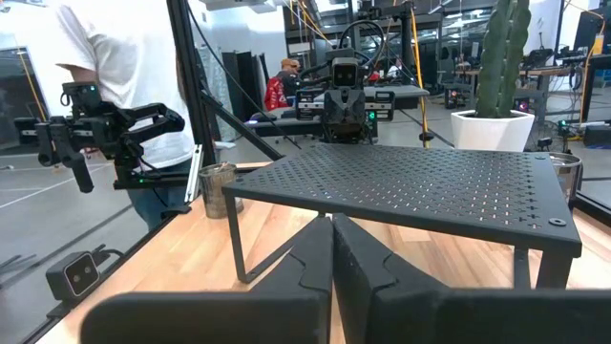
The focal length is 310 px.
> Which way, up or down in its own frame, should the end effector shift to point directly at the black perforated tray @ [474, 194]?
Down.
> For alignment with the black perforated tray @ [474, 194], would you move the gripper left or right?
Right.
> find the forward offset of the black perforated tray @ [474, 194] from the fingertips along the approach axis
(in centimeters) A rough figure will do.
15 centimeters.
